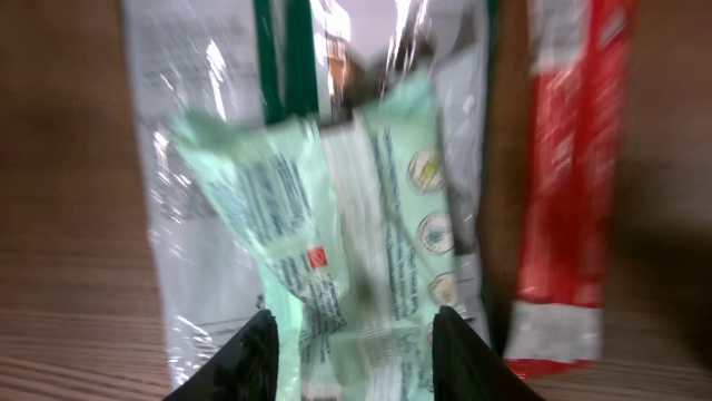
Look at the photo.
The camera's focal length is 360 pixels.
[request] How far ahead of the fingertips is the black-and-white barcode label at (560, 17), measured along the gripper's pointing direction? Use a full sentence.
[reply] Ignoring sideways offset, the black-and-white barcode label at (560, 17) is ahead of the fingertips along the gripper's axis by 7.5 centimetres.
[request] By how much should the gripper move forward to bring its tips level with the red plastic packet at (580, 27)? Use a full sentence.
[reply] The forward offset of the red plastic packet at (580, 27) from the gripper's fingertips along the tool axis is 6.8 centimetres.
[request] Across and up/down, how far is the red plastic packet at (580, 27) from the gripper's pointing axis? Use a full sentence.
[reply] The gripper should go 7.9 centimetres to the right and 7.2 centimetres up.
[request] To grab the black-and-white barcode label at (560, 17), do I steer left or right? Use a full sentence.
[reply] The black-and-white barcode label at (560, 17) lies to the gripper's right.
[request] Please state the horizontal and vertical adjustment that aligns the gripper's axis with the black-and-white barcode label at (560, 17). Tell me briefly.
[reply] Go 7.4 centimetres to the right and 7.5 centimetres up.
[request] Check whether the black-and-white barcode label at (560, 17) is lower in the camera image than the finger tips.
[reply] No.
